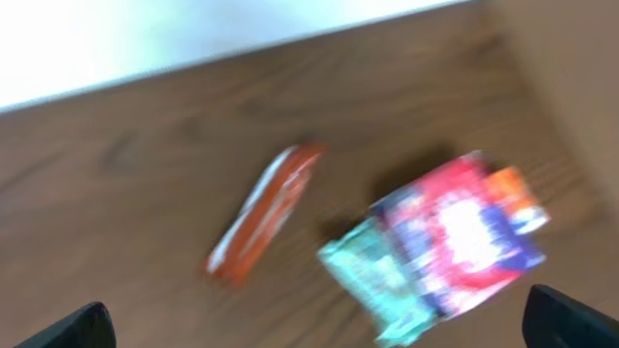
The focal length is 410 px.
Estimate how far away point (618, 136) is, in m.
0.492
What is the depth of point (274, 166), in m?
0.434
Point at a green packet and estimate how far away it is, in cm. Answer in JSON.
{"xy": [363, 264], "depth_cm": 39.9}
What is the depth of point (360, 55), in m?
0.532
